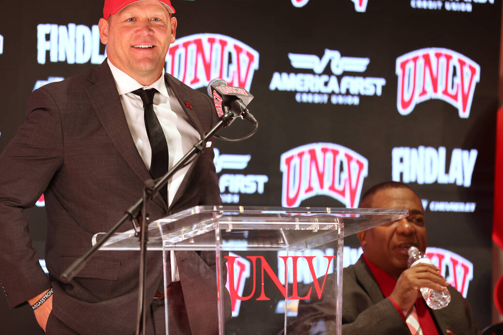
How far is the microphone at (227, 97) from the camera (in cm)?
396.8
